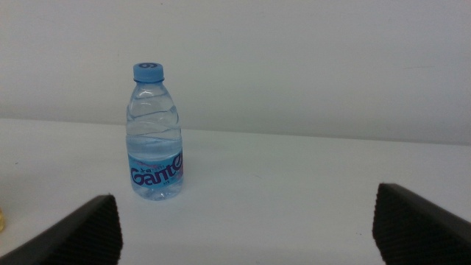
Input: Which side edge, left or right, would the bottle at (152, 125) leave the frame through if it took the longest horizontal path out?
A. left B. right
Output: B.
Input: Sorting the bottle at (152, 125) and the blue label at (154, 174) by pixel row counted from the top, smallest first, which ends up first in the list: the blue label at (154, 174) or the bottle at (152, 125)?
A. the blue label B. the bottle
Output: B.
Input: With pixel x increasing to the right, is the image centre's x minus the bottle at (152, 125)'s x-coordinate negative or positive?
A. positive B. negative
Output: A.
